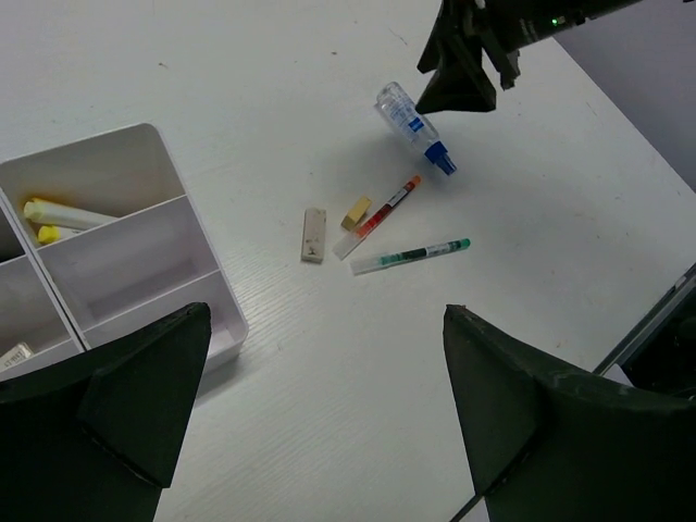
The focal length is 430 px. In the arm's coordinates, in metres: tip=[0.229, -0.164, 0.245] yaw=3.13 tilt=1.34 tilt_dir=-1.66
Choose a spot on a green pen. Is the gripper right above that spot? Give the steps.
Green pen: at (383, 261)
Going straight down, the gripper lands at: (252, 400)
Error right in the picture ~ 0.118 m
Error up in the picture ~ 0.138 m
Picture right, in the arm's axes = (cos(yaw), sin(yaw)) = (cos(3.13), sin(3.13)) = (-1.000, 0.012)
Picture up, in the arm's axes = (-sin(yaw), cos(yaw)) = (-0.012, -1.000)
Move = error right * picture right + error up * picture up = 0.118 * (-1.000, 0.012) + 0.138 * (-0.012, -1.000) = (-0.120, -0.137) m
Target = tip + move = (0.229, -0.164) + (-0.120, -0.137) = (0.109, -0.301) m
Distance to move = sqrt((-0.120)**2 + (-0.137)**2) = 0.182 m
Lined up (within 0.02 m)? 0.182 >= 0.02, so no
